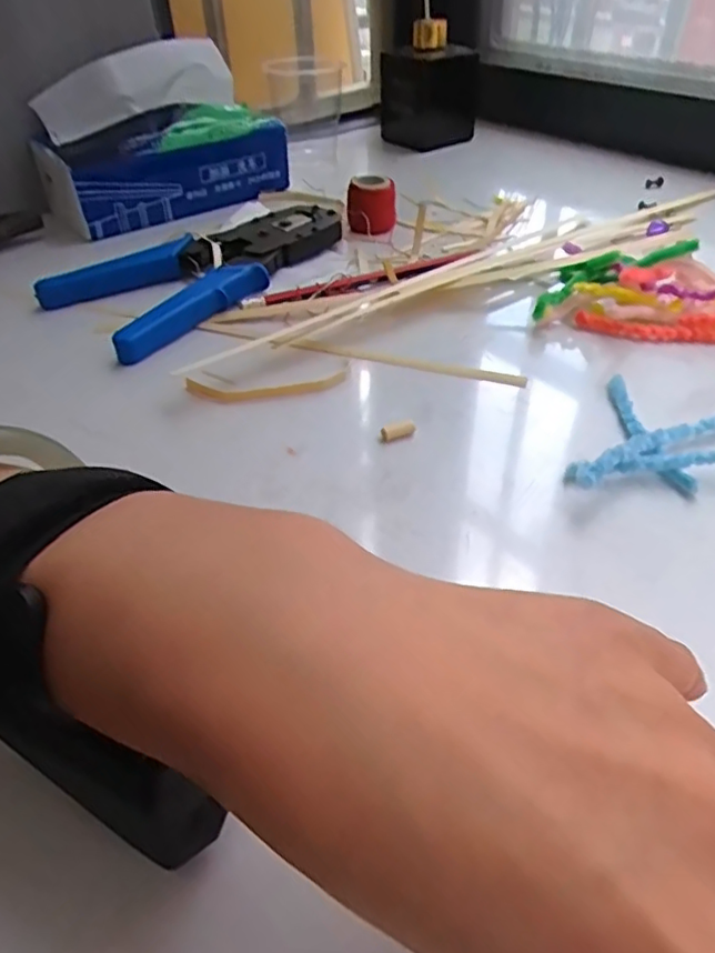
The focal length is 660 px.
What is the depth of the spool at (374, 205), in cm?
47.5
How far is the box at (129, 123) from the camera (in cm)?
51.1
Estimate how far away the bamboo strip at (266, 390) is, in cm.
32.2
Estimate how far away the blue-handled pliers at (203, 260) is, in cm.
42.4
